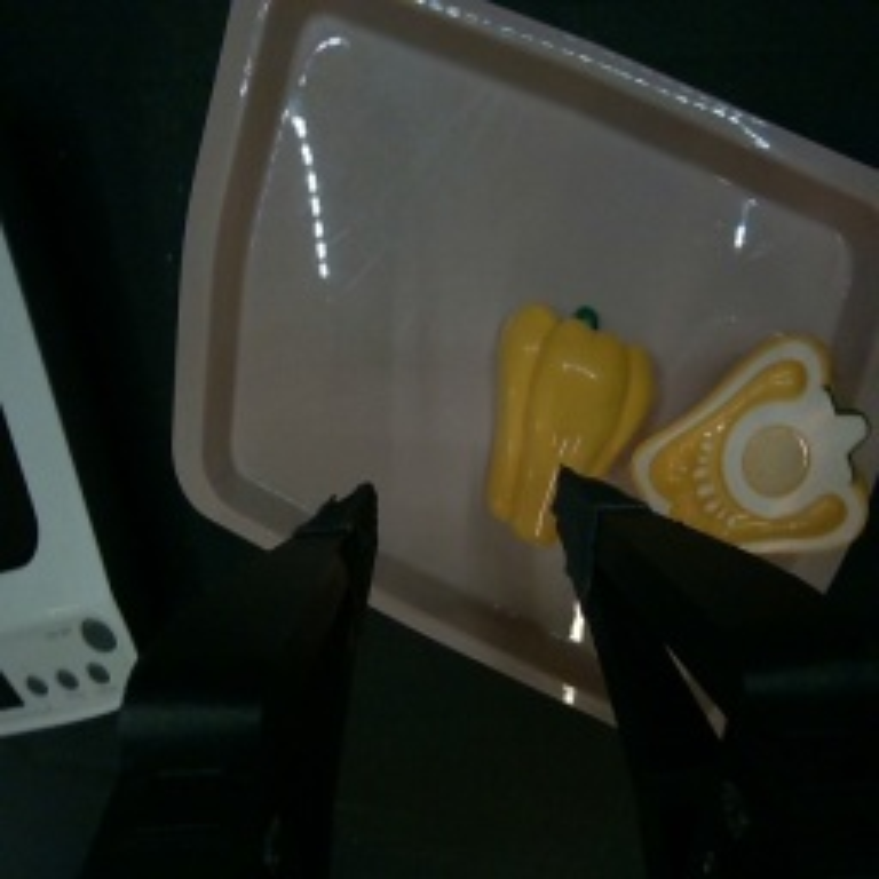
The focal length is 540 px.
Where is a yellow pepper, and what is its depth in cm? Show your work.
Pixel: (571, 396)
Edges: (496, 421), (633, 433)
Size in pixels = sqrt((633 - 496)^2 + (433 - 421)^2) = 138 px
True size ≈ 4.6 cm
Distance = focal length * true size / size in pixels = 540 * 4.6 / 138 = 18.0 cm
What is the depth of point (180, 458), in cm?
21.3
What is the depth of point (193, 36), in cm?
19.7
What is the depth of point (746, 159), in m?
0.167
